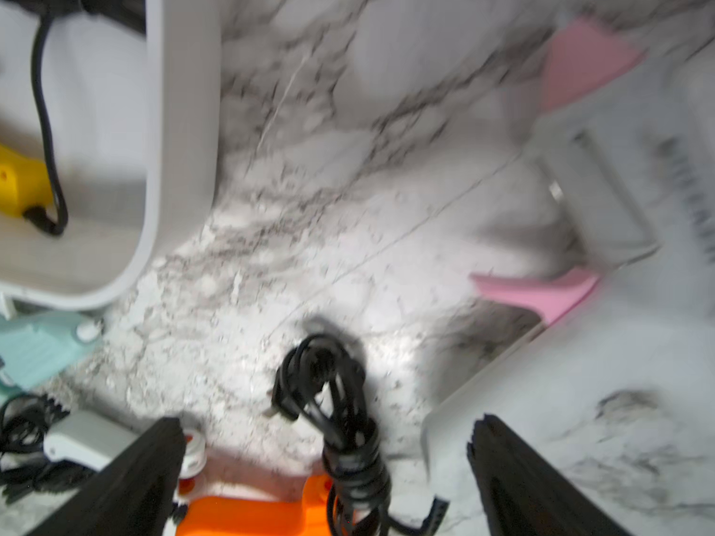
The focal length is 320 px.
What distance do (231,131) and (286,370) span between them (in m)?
0.124

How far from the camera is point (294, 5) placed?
14.9 centimetres

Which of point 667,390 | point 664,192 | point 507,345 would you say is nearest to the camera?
point 664,192

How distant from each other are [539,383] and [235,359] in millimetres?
164

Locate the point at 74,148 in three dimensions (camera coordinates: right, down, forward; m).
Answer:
(-0.171, -0.067, 0.174)

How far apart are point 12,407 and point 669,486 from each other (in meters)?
0.427

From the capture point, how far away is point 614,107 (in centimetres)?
11.4

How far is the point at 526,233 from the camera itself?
16.6 centimetres

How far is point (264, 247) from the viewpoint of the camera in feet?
0.588

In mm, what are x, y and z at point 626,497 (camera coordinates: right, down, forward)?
(146, 118, 195)

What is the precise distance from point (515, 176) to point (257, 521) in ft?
0.790

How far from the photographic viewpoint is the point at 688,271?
12.4 cm

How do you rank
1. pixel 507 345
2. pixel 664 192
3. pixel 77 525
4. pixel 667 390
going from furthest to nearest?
1. pixel 507 345
2. pixel 667 390
3. pixel 664 192
4. pixel 77 525

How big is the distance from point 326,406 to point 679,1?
0.794 ft

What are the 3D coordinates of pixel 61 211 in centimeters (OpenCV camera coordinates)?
(-17.7, -3.2, 17.2)

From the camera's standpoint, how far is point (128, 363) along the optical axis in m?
0.207

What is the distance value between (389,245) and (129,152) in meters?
0.158

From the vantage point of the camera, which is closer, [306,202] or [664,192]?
[664,192]

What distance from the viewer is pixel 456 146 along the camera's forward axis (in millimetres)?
159

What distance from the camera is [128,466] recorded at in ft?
0.232

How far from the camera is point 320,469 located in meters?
0.211

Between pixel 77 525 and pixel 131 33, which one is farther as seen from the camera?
pixel 131 33

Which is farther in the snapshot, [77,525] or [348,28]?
[348,28]
